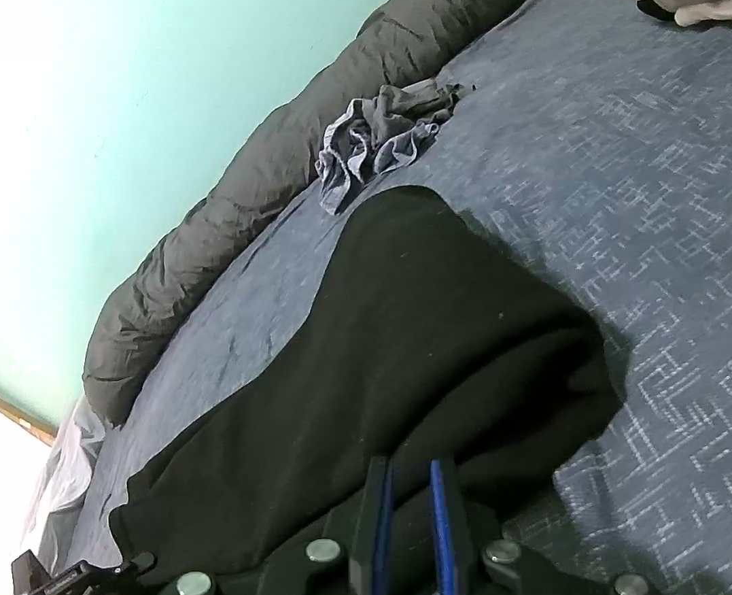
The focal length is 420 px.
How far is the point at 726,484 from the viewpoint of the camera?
74 millimetres

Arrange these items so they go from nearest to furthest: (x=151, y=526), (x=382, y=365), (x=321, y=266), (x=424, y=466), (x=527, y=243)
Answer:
(x=424, y=466) < (x=382, y=365) < (x=527, y=243) < (x=151, y=526) < (x=321, y=266)

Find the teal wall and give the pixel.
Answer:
[71,67]

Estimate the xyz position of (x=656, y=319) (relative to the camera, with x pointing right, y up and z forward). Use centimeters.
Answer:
(10.9, -0.5, 13.0)

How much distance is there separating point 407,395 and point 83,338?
1664 millimetres

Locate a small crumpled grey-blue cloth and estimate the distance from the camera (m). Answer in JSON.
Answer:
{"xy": [378, 135], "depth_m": 0.512}

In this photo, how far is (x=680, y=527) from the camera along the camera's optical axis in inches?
3.07

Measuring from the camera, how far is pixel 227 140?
107.7cm

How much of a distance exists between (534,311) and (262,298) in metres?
0.524

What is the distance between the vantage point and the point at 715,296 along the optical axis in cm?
11.2

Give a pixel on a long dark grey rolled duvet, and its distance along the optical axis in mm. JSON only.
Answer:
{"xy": [289, 168], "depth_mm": 897}

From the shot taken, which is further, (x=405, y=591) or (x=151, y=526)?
(x=151, y=526)

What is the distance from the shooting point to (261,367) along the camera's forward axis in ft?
1.418

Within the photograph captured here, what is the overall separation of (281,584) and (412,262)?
157 millimetres

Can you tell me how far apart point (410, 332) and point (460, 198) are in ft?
0.605

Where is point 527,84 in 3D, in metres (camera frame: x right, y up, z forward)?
(0.164, 0.237, 0.385)

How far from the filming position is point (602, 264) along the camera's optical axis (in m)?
0.170

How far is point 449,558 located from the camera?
7.2cm

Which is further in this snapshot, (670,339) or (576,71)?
(576,71)

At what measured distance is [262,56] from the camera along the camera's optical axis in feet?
3.196
